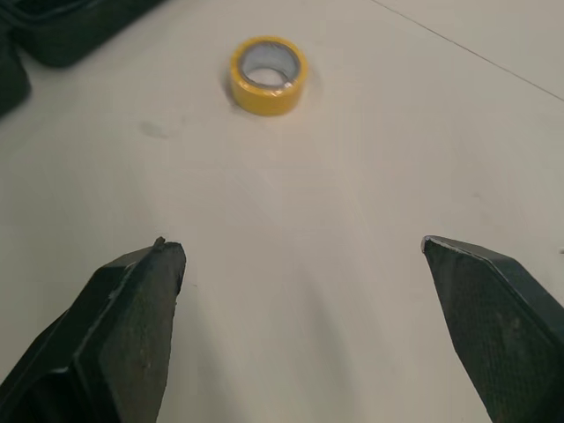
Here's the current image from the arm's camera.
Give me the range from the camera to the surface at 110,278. ~6.8 centimeters
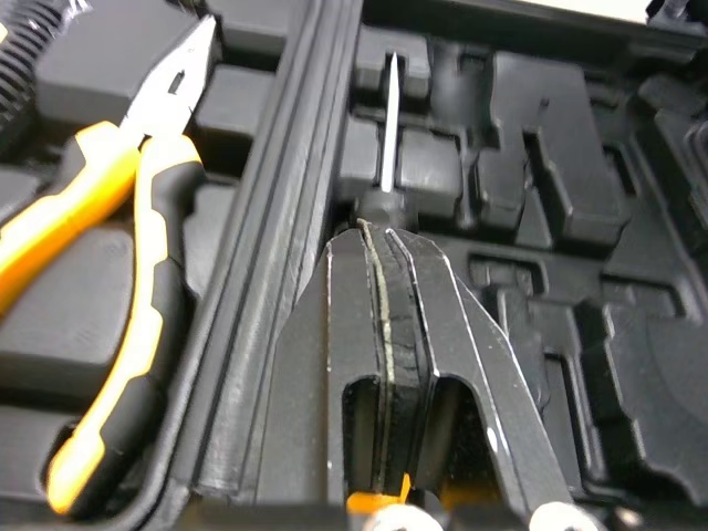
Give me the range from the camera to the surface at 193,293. ~10.4 centimeters
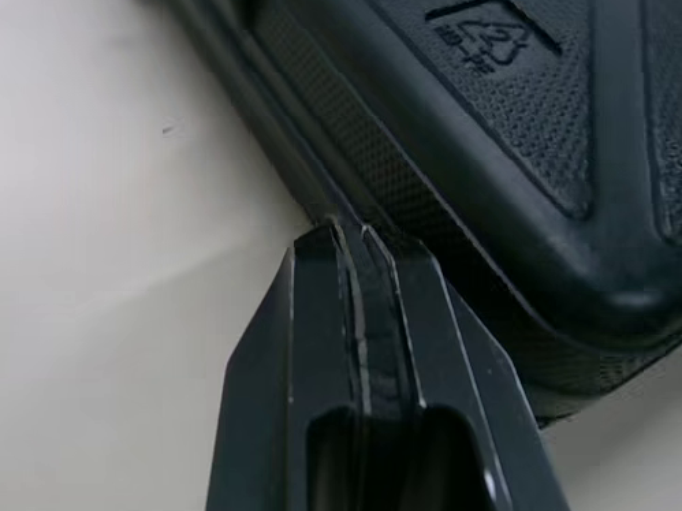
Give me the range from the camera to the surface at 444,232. ~8.0 centimeters
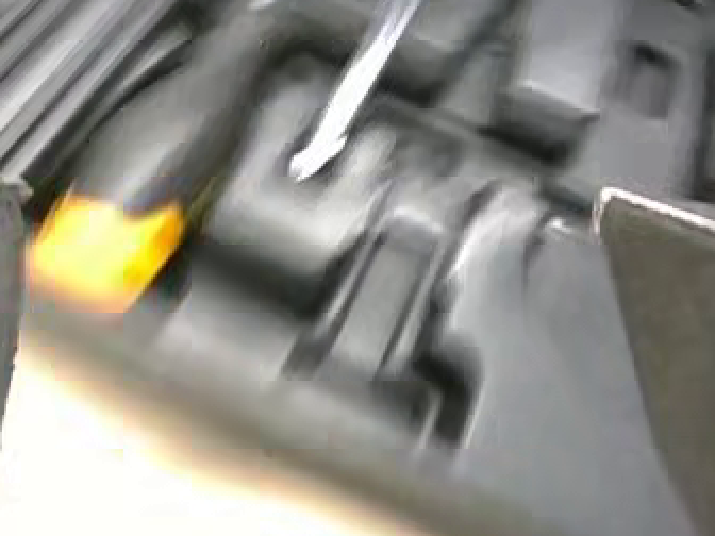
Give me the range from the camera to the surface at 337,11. ~20.7 centimeters
